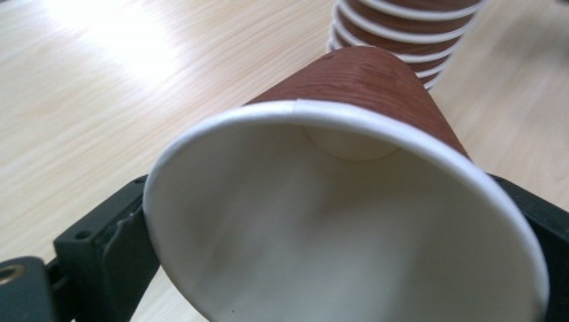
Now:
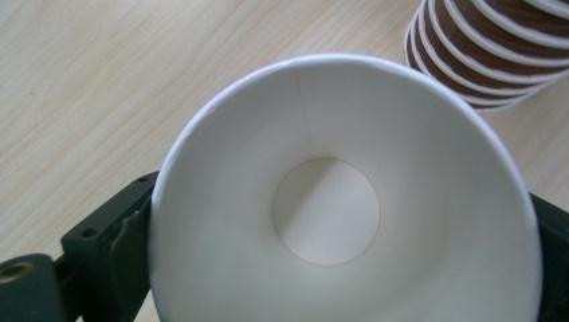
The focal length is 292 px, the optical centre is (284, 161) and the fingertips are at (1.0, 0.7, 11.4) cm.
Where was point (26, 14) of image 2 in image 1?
[27, 55]
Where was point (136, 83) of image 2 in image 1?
[105, 104]
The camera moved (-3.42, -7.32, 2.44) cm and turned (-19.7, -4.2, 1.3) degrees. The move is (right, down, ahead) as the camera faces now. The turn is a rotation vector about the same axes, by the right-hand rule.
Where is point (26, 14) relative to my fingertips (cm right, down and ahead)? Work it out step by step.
Match in image 1: (27, 55)
Lens distortion: small
Corrected for the turn = (27, 55) rotated by (19.7, 4.2, -1.3) degrees = (12, -61)
Shift in y = -61 - 14 = -75 px
Pixels from centre = -61 - 161 = -222 px
Depth = (focal length * move down - pixels from centre * move ahead) / shift = (292 * (-7.32) - (-222) * 2.44) / (-75) = (-2137.44 - (-541.68)) / (-75) = -1595.76 / (-75) = 21.3 cm
Right of the camera: about -19.0 cm
Down from the camera: about -10.8 cm
Offset = (right, down, depth) - fingertips = (-19.0, -10.8, 21.3) - (1.0, 0.7, 11.4) = (-20.0, -11.5, 9.9) cm
Would the fingertips close on that exact spot? no
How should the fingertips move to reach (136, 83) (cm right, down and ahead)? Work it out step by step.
Match in image 1: (105, 104)
Lens distortion: small
Corrected for the turn = (105, 104) rotated by (19.7, 4.2, -1.3) degrees = (109, -3)
Shift in y = -3 - 83 = -86 px
Pixels from centre = -3 - 161 = -164 px
Depth = (focal length * move down - pixels from centre * move ahead) / shift = (292 * (-7.32) - (-164) * 2.44) / (-86) = (-2137.44 - (-400.16)) / (-86) = -1737.28 / (-86) = 20.2 cm
Right of the camera: about -10.4 cm
Down from the camera: about -5.4 cm
Offset = (right, down, depth) - fingertips = (-10.4, -5.4, 20.2) - (1.0, 0.7, 11.4) = (-11.4, -6.1, 8.8) cm
Would the fingertips close on that exact spot? no
